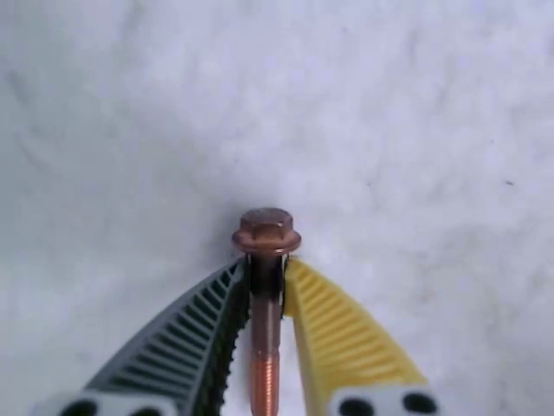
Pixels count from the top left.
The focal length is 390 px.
Question: What's the z-distance of the copper bolt at (265, 234) from the camera? Answer in meters.
Answer: 0.113 m

Question: what's the real distance the copper bolt at (265, 234) to the surface at (35, 366)
Answer in meters.
Answer: 0.092 m

Question: how far between the surface at (22, 200) and the surface at (351, 172)
Answer in meters.
Answer: 0.103 m

Question: depth of the surface at (351, 172)
Answer in meters.
Answer: 0.128 m

Question: How far is the surface at (35, 366) from where the picture was taken? Answer in meters.
Answer: 0.132 m

Question: How far is the surface at (11, 195) from me, looking through this camera? Answer in meters.
Answer: 0.120 m

